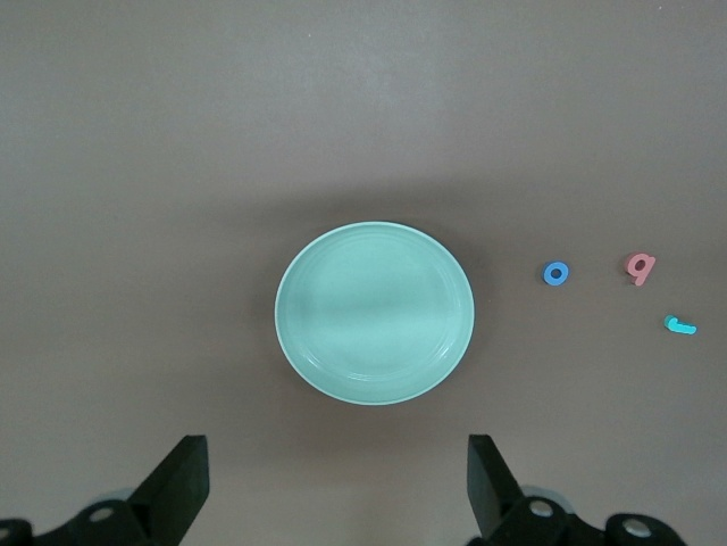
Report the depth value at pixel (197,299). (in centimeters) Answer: About 45.5cm from the camera.
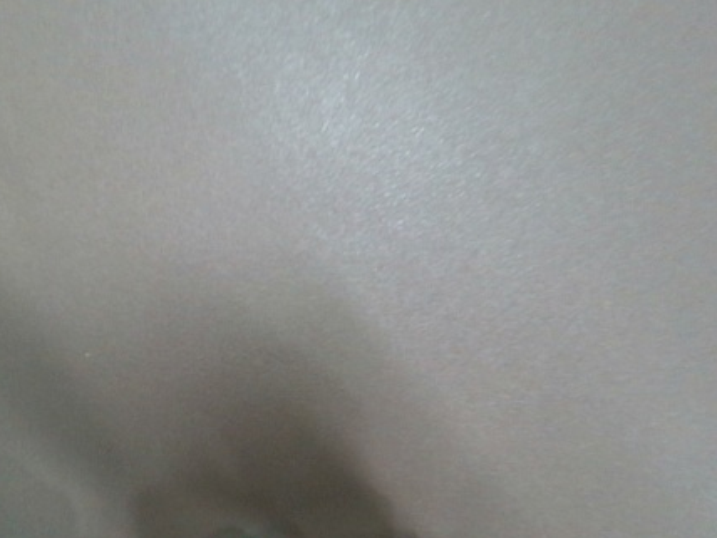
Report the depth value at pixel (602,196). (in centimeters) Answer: About 16.3cm from the camera.
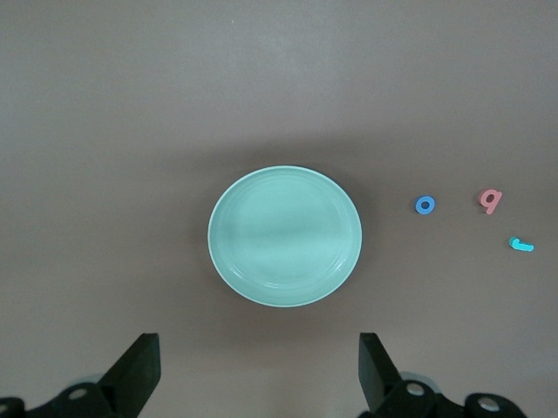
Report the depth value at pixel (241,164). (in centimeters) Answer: About 42.8cm from the camera.
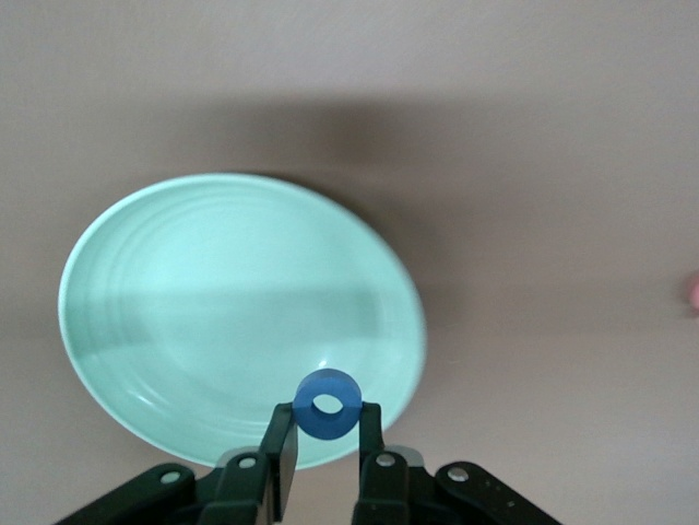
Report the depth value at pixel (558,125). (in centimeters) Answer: About 21.0cm from the camera.
